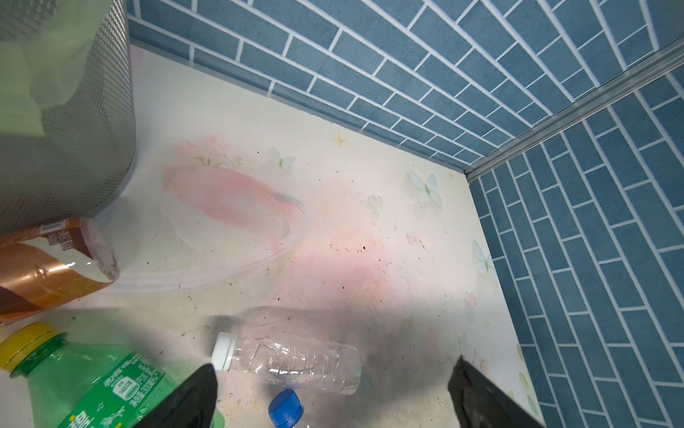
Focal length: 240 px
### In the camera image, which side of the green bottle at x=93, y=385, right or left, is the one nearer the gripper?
right

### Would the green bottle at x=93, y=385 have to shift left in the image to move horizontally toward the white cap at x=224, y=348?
no

